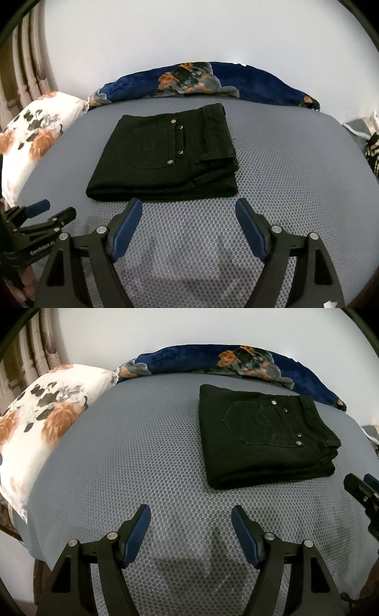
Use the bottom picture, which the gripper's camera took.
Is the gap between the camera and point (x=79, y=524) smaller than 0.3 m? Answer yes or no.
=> Yes
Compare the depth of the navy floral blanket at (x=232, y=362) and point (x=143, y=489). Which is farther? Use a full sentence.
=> Between the navy floral blanket at (x=232, y=362) and point (x=143, y=489), the one lying at greater depth is the navy floral blanket at (x=232, y=362).
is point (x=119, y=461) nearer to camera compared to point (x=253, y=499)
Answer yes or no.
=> No
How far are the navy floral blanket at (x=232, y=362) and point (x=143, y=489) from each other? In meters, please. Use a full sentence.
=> distance from the navy floral blanket at (x=232, y=362) to point (x=143, y=489) is roughly 0.475 m
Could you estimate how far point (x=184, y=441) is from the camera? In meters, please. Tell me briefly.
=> Point (x=184, y=441) is at a depth of 0.242 m.
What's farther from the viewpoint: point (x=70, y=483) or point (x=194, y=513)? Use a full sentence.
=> Of point (x=70, y=483) and point (x=194, y=513), the more distant from the viewpoint is point (x=70, y=483).
